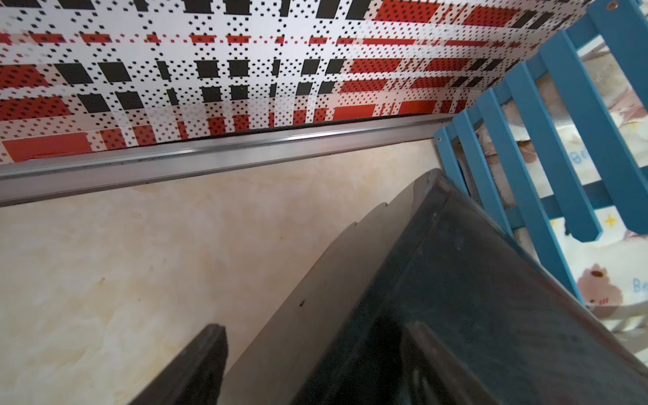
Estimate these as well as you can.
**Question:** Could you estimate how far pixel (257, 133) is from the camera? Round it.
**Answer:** about 35 centimetres

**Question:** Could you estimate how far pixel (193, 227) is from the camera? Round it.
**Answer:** about 26 centimetres

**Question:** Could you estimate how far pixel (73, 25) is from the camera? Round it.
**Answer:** about 18 centimetres

